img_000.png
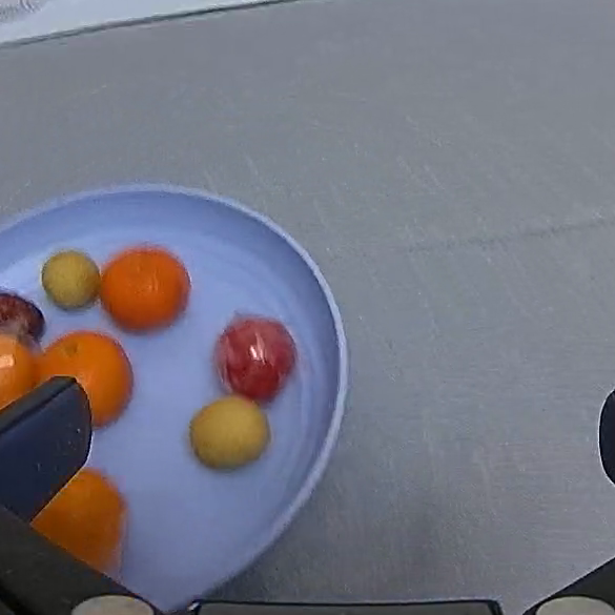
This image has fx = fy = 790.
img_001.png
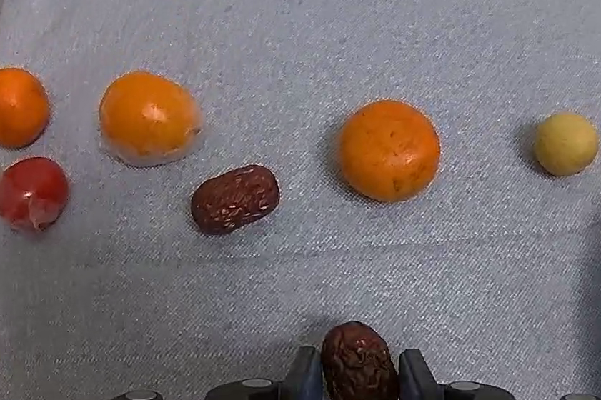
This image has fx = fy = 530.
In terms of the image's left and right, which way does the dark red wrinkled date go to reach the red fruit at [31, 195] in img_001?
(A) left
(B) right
A
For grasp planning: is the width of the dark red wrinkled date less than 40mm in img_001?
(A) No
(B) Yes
B
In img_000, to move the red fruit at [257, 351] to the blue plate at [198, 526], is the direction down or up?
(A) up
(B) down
B
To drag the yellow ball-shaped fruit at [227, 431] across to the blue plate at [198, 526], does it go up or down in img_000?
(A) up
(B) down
B
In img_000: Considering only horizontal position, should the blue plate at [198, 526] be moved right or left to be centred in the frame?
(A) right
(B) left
A
